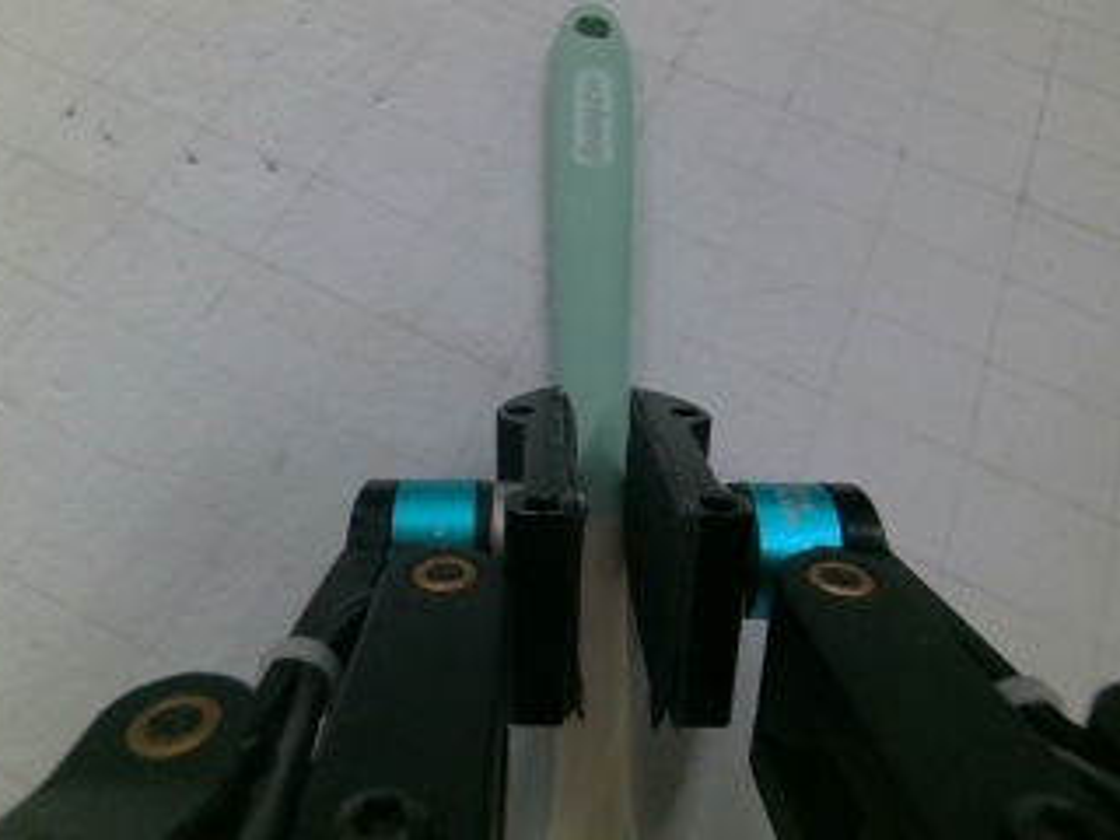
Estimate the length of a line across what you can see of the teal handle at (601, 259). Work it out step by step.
True size ≈ 1.4 cm
Opposite edges: (551, 259), (631, 259)
Size in pixels = 631 − 551 = 80 px
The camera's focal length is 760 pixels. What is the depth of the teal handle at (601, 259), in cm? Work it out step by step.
Depth = focal length × true size ÷ size in pixels = 760 × 1.4 ÷ 80 = 13.3 cm
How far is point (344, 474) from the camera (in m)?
0.113
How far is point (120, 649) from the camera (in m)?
0.101
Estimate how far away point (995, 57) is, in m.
0.161
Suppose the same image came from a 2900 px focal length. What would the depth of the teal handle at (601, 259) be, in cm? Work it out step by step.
Depth = focal length × true size ÷ size in pixels = 2900 × 1.4 ÷ 80 = 50.7 cm
